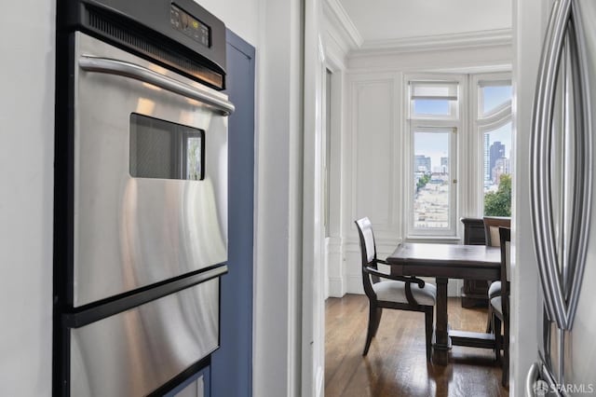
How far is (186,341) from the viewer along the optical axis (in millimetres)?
1236

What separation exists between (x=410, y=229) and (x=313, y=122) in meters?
3.84

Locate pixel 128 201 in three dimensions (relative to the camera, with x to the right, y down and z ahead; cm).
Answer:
(-38, 1, 98)

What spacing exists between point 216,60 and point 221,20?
166 millimetres

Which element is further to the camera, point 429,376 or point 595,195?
point 429,376

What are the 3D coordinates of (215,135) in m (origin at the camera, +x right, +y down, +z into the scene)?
(-0.25, -0.19, 1.36)

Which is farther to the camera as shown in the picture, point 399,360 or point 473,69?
point 473,69

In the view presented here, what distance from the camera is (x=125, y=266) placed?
0.98 meters

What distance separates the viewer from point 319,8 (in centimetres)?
193

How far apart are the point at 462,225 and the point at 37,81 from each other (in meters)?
5.10

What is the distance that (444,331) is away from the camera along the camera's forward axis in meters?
3.25

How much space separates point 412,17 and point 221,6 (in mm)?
3271

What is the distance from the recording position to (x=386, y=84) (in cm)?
518

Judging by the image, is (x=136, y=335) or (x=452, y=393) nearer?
(x=136, y=335)

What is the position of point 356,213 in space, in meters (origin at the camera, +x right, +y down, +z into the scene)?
(0.69, 0.18, 5.29)

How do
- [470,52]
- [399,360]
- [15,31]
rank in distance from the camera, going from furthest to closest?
[470,52]
[399,360]
[15,31]

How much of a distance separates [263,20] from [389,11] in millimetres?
2763

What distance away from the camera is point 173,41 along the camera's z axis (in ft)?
3.72

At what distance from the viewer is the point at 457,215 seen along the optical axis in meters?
5.29

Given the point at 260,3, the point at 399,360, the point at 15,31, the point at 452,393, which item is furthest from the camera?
the point at 399,360

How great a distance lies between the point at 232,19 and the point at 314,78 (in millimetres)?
433

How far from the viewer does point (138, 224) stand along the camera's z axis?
1.02m

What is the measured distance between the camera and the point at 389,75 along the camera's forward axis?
5133 mm
